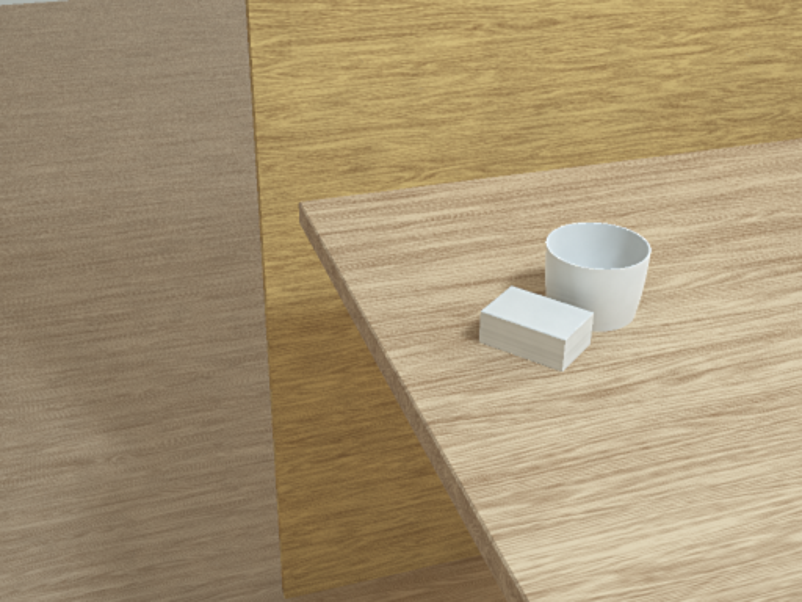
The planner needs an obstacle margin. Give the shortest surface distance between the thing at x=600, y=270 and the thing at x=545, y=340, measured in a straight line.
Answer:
approximately 1.2 centimetres
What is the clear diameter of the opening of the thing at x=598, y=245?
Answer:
approximately 9.4 centimetres
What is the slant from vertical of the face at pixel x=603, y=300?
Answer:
approximately 5 deg
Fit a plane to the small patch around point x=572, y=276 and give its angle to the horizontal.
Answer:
approximately 88 deg
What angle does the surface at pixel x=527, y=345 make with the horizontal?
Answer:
approximately 90 deg
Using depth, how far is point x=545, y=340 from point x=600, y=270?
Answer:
approximately 8.5 centimetres
